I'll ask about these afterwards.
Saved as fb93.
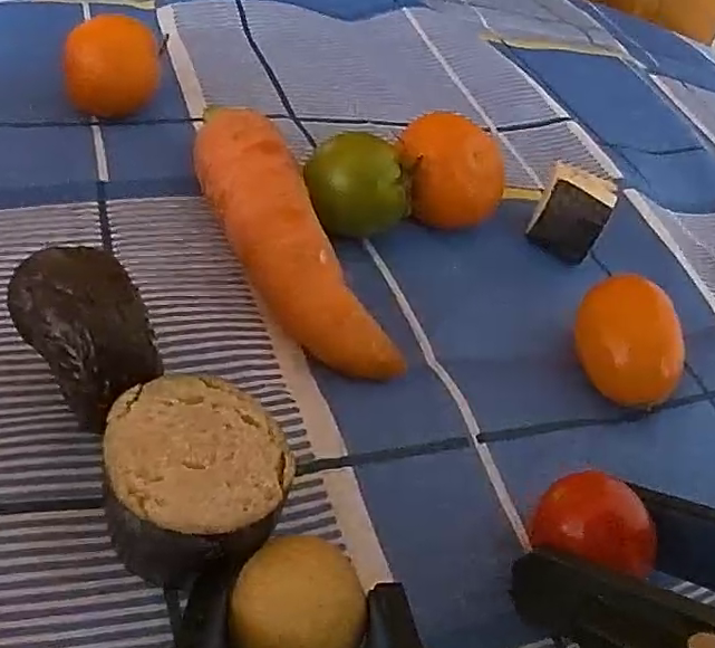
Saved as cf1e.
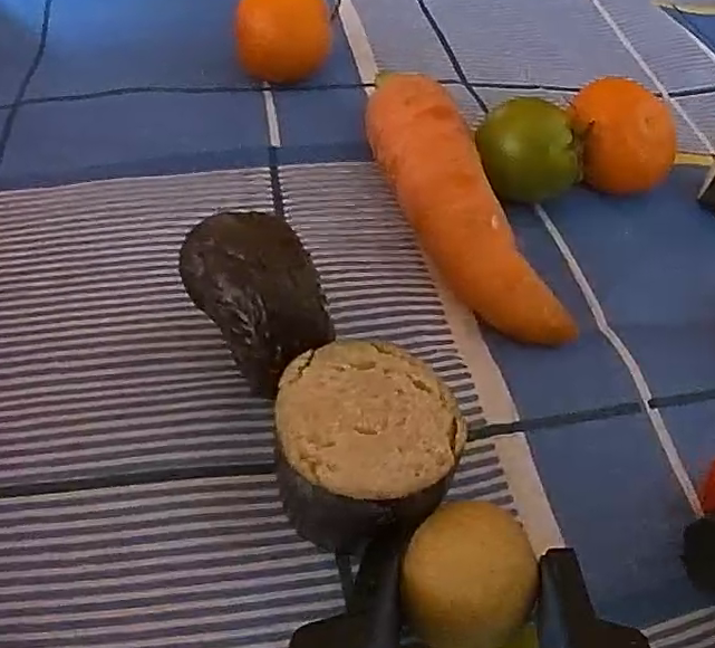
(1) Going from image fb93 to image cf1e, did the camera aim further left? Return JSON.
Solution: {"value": "yes"}
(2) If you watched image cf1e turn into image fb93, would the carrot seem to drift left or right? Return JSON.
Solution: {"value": "left"}
